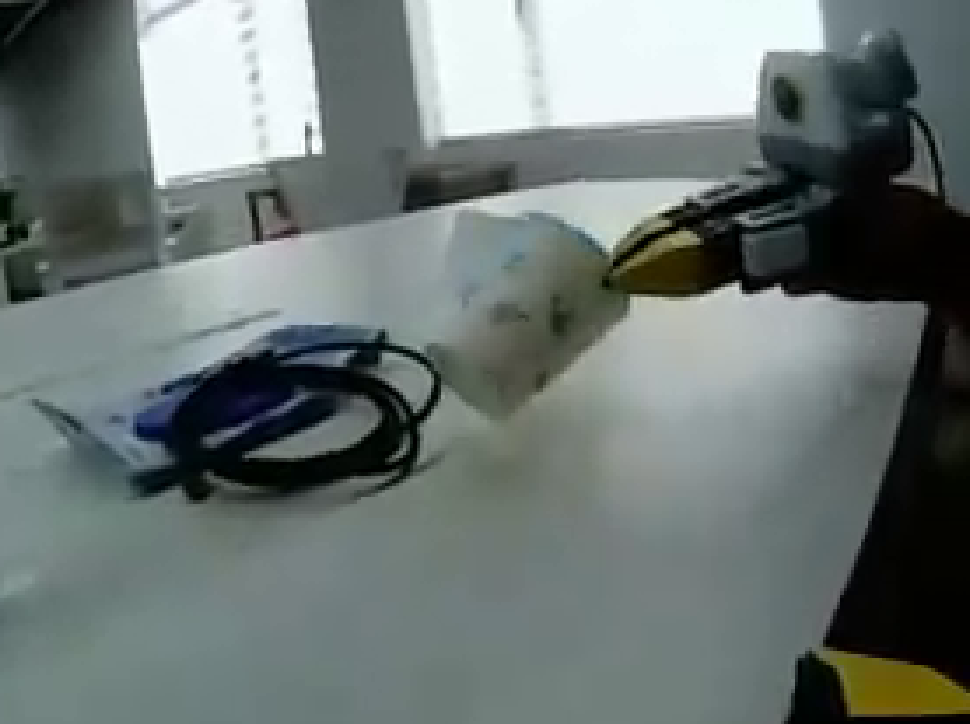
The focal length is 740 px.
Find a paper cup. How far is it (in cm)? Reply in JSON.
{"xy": [537, 306], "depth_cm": 32.8}
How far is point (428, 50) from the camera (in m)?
3.12
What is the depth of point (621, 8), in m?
2.46
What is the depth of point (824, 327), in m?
0.46
